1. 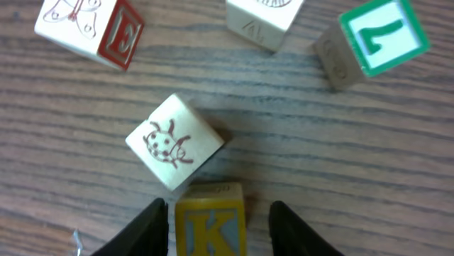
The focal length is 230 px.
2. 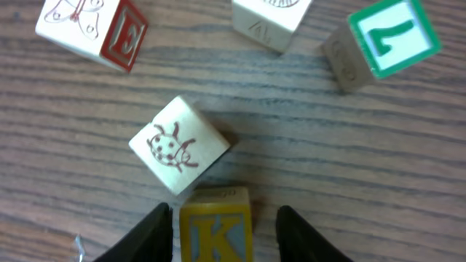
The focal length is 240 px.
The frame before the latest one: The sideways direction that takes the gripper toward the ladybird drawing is left.
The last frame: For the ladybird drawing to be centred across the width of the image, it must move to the right.
